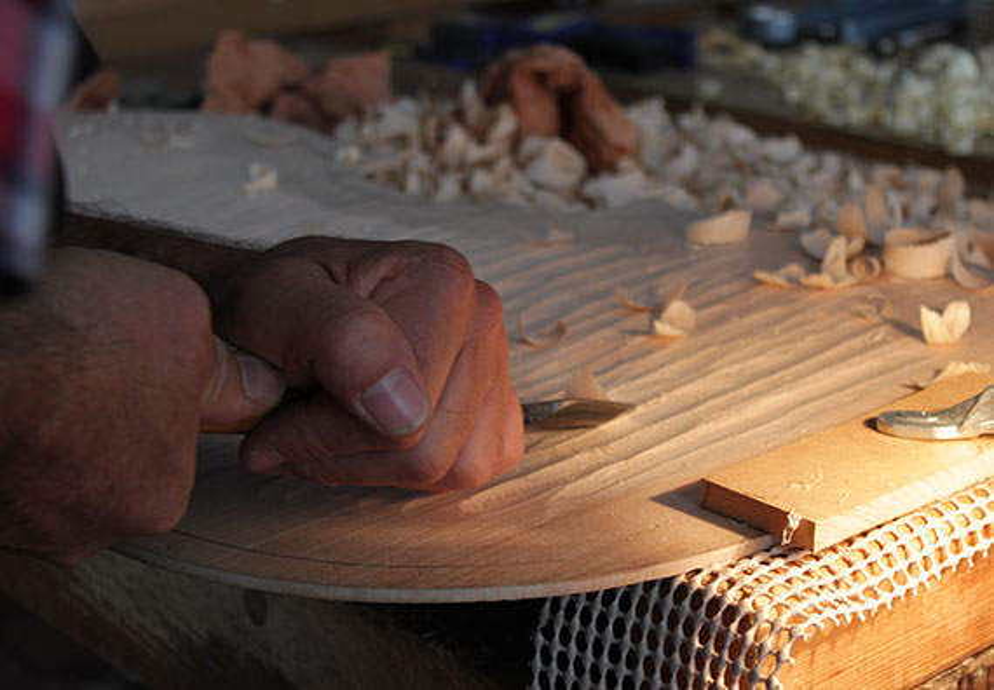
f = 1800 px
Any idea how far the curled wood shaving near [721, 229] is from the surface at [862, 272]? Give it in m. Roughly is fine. 0.07 meters
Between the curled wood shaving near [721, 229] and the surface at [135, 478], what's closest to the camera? the surface at [135, 478]
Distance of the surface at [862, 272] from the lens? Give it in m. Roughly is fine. 0.68 meters
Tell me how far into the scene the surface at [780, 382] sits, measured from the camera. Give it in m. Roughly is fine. 0.59 meters
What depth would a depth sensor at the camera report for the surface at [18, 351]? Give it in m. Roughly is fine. 0.43 meters
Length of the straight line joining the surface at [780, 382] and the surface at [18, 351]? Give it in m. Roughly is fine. 0.26 meters
